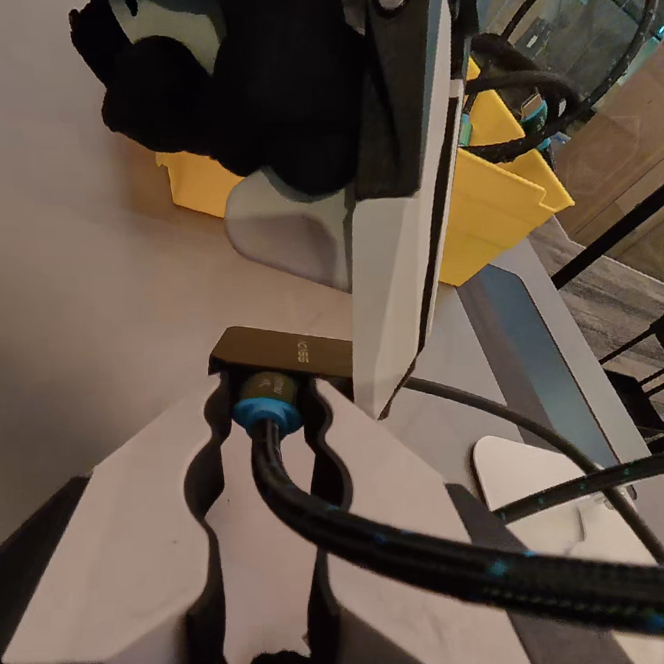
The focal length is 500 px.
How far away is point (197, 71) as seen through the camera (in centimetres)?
15.9

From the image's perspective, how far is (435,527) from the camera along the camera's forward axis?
8.2 cm

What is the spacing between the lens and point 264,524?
0.713ft

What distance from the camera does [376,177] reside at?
12.7cm

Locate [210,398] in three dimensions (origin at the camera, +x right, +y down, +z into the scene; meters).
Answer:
(-0.030, 0.016, 0.116)

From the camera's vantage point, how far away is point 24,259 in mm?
241

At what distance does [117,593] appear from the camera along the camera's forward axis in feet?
0.204

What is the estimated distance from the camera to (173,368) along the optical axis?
24.8 cm

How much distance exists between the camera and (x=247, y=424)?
0.403ft

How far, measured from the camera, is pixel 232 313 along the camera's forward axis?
29.9cm

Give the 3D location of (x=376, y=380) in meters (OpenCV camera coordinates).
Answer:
(0.011, 0.015, 0.145)
